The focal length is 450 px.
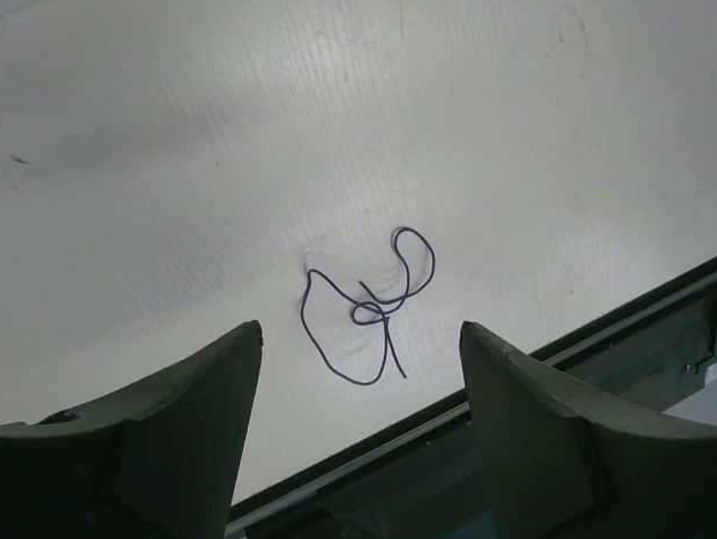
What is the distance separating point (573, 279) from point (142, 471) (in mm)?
356

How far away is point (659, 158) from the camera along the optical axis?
1.111ft

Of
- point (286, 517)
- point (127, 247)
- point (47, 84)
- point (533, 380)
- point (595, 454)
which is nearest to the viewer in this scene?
point (595, 454)

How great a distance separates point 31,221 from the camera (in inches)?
8.77

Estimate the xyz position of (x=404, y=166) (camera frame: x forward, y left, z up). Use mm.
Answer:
(275, -28, 62)

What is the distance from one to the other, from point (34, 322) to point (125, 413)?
215 millimetres

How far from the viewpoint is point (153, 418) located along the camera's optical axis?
76 millimetres

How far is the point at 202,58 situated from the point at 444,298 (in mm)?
212

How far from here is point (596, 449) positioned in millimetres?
63

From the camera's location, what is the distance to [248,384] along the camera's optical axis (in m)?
0.13

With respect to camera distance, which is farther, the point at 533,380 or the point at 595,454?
the point at 533,380

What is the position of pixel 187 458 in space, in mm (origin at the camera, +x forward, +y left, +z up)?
(90, 34, -38)

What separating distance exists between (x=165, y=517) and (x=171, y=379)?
1.04 inches

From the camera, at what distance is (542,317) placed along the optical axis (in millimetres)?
366

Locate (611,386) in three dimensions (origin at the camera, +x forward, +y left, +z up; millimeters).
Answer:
(429, -245, -113)

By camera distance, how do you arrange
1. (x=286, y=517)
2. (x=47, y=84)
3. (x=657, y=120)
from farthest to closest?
(x=286, y=517)
(x=657, y=120)
(x=47, y=84)

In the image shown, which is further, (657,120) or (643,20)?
(657,120)

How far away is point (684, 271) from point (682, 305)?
0.04m

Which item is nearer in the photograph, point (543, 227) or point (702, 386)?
point (543, 227)

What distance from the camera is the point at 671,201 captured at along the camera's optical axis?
0.36 metres

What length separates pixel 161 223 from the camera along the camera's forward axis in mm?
243

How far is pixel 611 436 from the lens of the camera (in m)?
0.06

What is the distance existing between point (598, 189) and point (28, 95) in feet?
1.15
